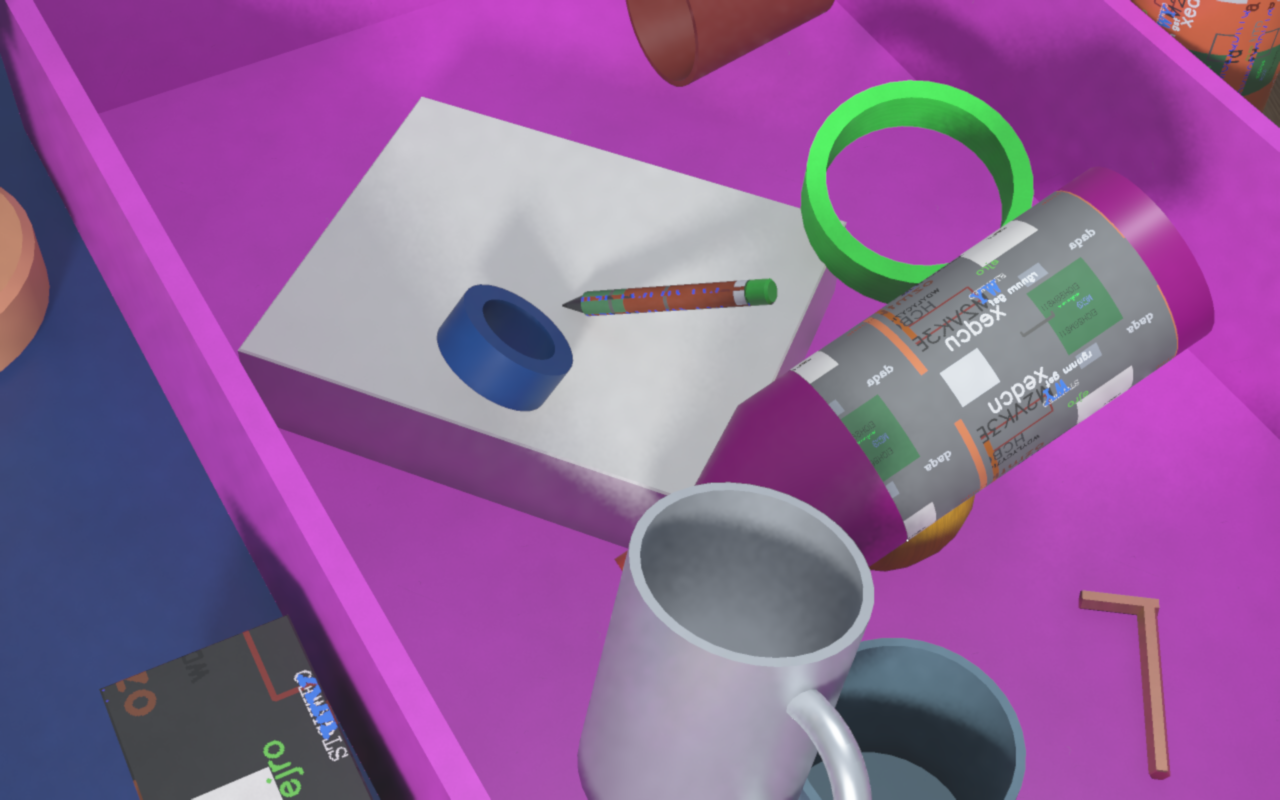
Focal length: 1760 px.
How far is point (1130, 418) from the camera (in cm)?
73.2
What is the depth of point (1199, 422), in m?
0.731
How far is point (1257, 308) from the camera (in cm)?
70.9
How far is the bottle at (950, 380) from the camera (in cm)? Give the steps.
Physical size ≈ 6.7 cm
Edges: (895, 299), (1011, 468)
Size in pixels = √((1011 − 895)² + (468 − 299)²) = 205 px
Depth = focal length × physical size / size in pixels = 1760 × 6.7 / 205 = 57.5 cm
